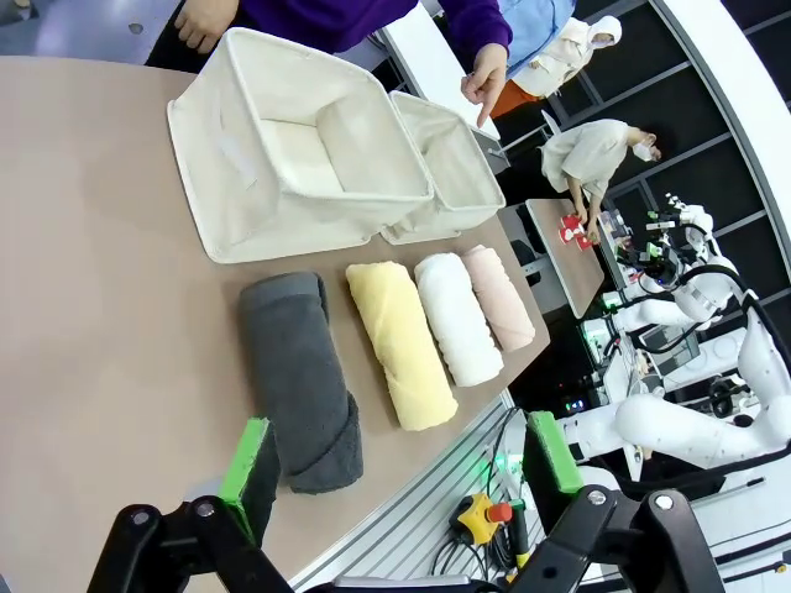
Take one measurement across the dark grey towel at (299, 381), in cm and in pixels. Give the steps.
Actual span ≈ 20.1 cm
Edges: (271, 278), (329, 491)
Span in pixels = √((329 - 271)² + (491 - 278)²) = 221 px
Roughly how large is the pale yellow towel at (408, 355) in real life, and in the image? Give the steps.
Actual span ≈ 21.0 cm
Edges: (374, 264), (434, 425)
Span in pixels = √((434 - 374)² + (425 - 264)²) = 172 px
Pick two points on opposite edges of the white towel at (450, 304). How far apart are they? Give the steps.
Actual span ≈ 20.6 cm
Edges: (431, 256), (482, 382)
Span in pixels = √((482 - 431)² + (382 - 256)²) = 136 px
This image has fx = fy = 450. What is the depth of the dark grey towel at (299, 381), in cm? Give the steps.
Distance = focal length · actual span / span in pixels = 450 · 20.1 / 221 = 40.9 cm
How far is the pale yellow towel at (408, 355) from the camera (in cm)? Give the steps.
Distance = focal length · actual span / span in pixels = 450 · 21.0 / 172 = 54.9 cm
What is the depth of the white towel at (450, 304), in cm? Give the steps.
Distance = focal length · actual span / span in pixels = 450 · 20.6 / 136 = 68.2 cm
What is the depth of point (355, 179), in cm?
63.9
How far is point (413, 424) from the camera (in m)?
0.530
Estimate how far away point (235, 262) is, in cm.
45.8
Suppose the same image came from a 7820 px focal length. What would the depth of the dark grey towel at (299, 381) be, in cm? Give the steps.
Distance = focal length · actual span / span in pixels = 7820 · 20.1 / 221 = 711.2 cm
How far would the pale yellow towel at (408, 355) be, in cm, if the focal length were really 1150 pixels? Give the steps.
Distance = focal length · actual span / span in pixels = 1150 · 21.0 / 172 = 140.4 cm
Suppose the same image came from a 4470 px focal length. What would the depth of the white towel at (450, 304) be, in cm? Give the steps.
Distance = focal length · actual span / span in pixels = 4470 · 20.6 / 136 = 677.1 cm
